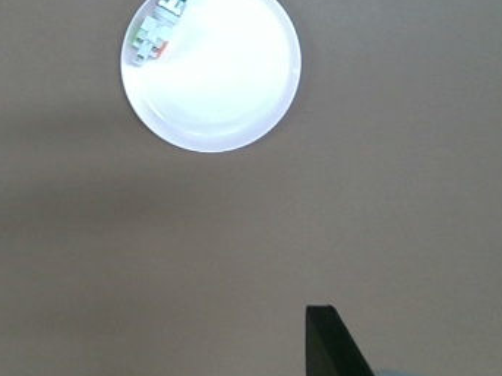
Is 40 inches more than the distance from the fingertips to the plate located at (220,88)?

Yes.

